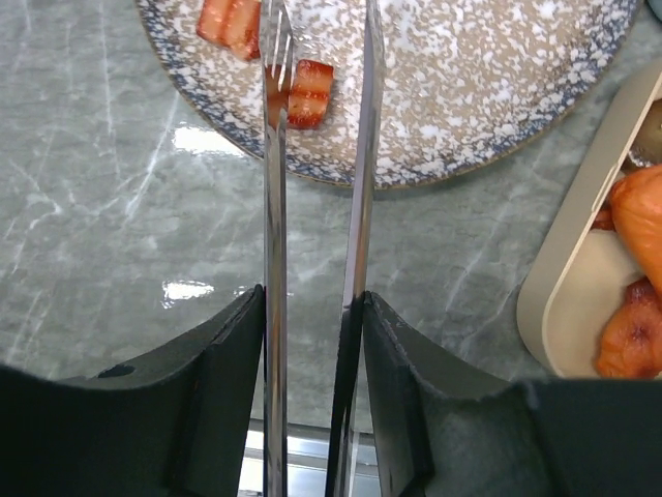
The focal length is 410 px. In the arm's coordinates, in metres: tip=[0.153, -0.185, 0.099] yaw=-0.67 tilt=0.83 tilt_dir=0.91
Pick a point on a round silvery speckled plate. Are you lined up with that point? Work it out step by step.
Round silvery speckled plate: pixel (486, 71)
Spot straight below the gripper: (322, 272)
Error right in the picture ~ 0.090 m
Error up in the picture ~ 0.113 m
Picture right, in the arm's axes = (cos(yaw), sin(yaw)) = (cos(-0.67), sin(-0.67)) = (0.784, -0.621)
Picture up, in the arm's axes = (-sin(yaw), cos(yaw)) = (0.621, 0.784)
Move = error right * picture right + error up * picture up = 0.090 * (0.784, -0.621) + 0.113 * (0.621, 0.784) = (0.141, 0.033) m
New position = tip + move = (0.153, -0.185) + (0.141, 0.033) = (0.294, -0.152) m
Distance to move = sqrt(0.141**2 + 0.033**2) = 0.145 m
Lined up (within 0.02 m)? 0.145 >= 0.02, so no
